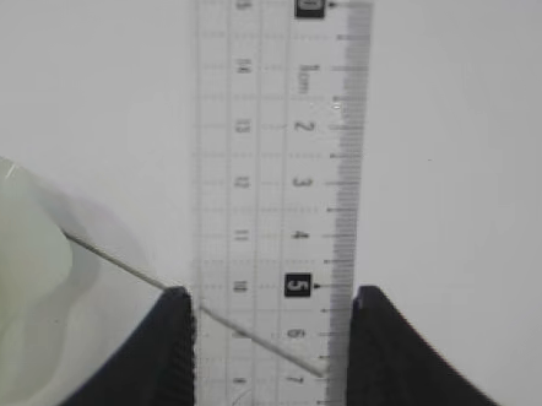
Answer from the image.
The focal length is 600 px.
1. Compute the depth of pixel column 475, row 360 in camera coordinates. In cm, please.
Approximately 33.5 cm.
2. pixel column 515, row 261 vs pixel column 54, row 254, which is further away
I'd go with pixel column 515, row 261.
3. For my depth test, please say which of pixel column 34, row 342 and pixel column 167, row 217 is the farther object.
That's pixel column 167, row 217.
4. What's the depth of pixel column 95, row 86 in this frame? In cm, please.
Somewhere near 50.6 cm.
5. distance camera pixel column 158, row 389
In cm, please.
About 8.4 cm from the camera.
